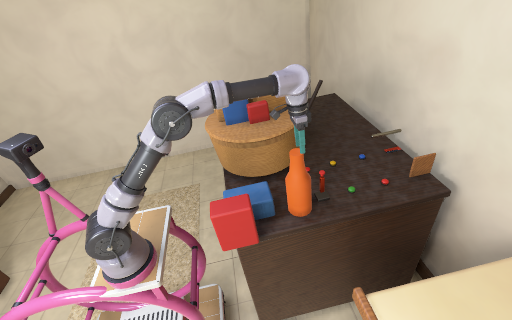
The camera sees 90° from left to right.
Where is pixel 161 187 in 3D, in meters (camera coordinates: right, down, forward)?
(-1.072, 0.312, 2.902)

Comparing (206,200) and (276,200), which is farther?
(206,200)

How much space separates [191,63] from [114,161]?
5.389ft

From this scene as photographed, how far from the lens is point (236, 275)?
6.296 feet

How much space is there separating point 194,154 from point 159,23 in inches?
60.26

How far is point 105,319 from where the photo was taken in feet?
5.228

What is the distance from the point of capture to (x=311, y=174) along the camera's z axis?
1.381m

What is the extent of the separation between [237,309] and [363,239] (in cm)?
100.7

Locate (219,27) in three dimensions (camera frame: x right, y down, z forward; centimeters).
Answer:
(-37.9, -137.4, 265.2)

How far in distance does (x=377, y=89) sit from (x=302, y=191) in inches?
46.01

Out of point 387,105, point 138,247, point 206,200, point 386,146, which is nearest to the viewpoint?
point 138,247

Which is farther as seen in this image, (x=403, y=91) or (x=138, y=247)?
(x=403, y=91)

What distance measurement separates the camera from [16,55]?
2.491 metres

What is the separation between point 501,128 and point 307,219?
85.5cm

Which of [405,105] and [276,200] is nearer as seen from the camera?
[276,200]

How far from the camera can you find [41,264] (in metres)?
1.008

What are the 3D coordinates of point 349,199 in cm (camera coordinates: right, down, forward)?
(43.9, 18.5, 120.0)

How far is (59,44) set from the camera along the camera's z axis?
2500 mm

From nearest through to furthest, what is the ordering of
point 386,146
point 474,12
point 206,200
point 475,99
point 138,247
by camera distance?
1. point 138,247
2. point 474,12
3. point 475,99
4. point 386,146
5. point 206,200

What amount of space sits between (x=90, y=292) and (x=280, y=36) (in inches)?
109.20

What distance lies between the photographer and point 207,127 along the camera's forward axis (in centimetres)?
138.8

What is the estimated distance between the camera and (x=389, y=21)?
152.8cm

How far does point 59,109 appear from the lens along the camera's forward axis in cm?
284.1
